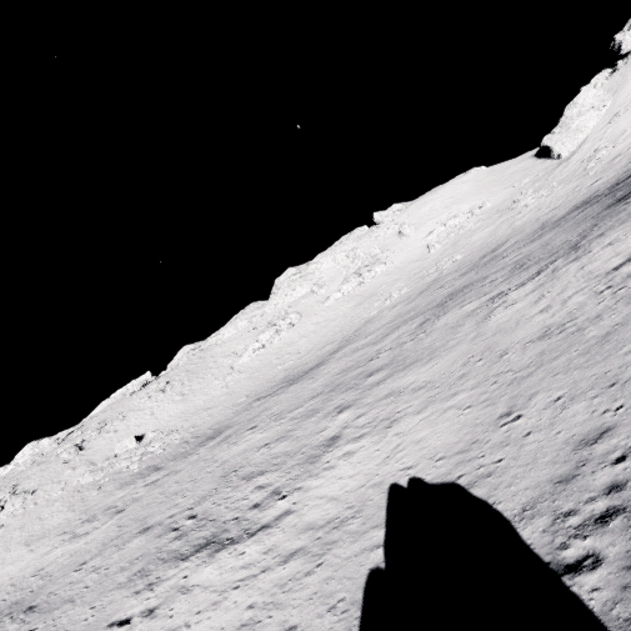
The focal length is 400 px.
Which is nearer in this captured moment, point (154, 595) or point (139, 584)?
point (154, 595)

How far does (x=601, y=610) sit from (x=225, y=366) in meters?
53.6

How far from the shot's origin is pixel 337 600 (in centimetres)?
1121

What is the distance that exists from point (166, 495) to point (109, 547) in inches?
174

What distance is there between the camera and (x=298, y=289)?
7343 centimetres

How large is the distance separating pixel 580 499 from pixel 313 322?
49.7 meters

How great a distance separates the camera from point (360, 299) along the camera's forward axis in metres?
57.4

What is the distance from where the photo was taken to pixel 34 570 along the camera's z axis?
27.4 metres

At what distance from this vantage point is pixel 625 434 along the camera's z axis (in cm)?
1001

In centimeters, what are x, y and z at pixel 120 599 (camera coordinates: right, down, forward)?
(-869, 1266, 1738)

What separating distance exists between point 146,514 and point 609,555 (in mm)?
25892

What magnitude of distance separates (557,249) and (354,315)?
2985cm

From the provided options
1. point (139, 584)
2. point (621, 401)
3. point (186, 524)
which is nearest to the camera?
point (621, 401)

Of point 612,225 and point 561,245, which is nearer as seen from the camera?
point 612,225

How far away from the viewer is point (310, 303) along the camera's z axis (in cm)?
6591

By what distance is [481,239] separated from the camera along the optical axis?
168 ft

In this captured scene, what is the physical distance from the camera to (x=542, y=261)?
25055 mm

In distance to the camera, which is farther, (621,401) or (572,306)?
(572,306)

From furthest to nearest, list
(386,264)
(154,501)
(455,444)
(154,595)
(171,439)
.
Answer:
(386,264)
(171,439)
(154,501)
(154,595)
(455,444)

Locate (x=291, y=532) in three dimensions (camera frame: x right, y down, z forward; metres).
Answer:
(-0.96, 8.74, 15.74)

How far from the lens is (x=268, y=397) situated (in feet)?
130

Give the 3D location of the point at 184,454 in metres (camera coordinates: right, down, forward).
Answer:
(-11.96, 12.69, 35.96)

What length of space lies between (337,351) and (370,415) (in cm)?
2099
